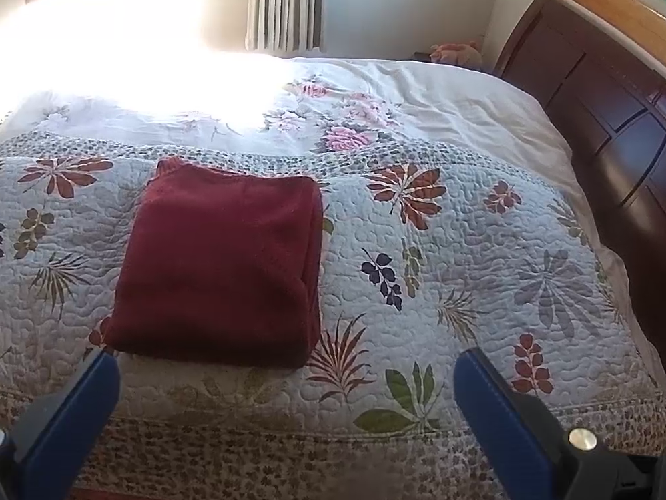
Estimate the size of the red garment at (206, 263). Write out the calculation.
Actual span ≈ 23.5 cm
Opposite edges: (127, 252), (317, 279)
Apparent span = √((317 − 127)² + (279 − 252)²) = 192 px
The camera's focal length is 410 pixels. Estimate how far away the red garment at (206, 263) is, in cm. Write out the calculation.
Distance = focal length × actual span / apparent span = 410 × 23.5 / 192 = 50.2 cm
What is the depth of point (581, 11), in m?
1.080
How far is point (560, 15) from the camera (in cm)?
117.1
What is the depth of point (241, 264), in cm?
46.9
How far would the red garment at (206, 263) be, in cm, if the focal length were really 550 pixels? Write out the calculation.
Distance = focal length × actual span / apparent span = 550 × 23.5 / 192 = 67.3 cm
